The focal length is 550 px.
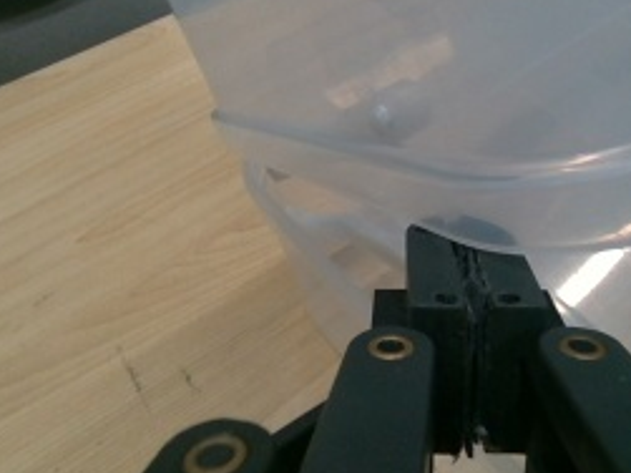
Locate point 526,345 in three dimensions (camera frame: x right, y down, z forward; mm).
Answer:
(31, 16, 76)

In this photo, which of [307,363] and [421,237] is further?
[307,363]

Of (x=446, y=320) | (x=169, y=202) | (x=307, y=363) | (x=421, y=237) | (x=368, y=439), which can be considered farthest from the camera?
(x=169, y=202)

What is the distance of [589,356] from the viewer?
0.066 m

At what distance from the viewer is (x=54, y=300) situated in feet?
1.026

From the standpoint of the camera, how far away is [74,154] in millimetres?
381

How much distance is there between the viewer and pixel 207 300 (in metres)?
0.298

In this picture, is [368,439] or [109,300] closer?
[368,439]

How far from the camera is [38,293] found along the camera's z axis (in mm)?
317

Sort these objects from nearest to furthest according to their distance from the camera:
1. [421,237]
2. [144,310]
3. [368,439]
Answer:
[368,439]
[421,237]
[144,310]

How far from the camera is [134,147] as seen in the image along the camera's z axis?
0.378 m

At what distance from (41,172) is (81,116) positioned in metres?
0.053

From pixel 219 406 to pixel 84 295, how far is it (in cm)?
10.4

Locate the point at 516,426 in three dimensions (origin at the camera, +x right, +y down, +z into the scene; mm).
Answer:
(30, 28, 77)

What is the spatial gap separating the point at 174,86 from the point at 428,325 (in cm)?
37.4

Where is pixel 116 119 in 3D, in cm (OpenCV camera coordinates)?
(-13.4, -8.1, 39.8)

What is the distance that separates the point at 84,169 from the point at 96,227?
2.05 inches

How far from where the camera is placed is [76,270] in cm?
32.3

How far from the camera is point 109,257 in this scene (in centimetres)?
32.5

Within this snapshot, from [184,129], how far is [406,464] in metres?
0.356

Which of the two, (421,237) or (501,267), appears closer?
(501,267)

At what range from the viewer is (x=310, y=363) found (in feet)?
0.878

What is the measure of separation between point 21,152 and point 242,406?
24.5cm
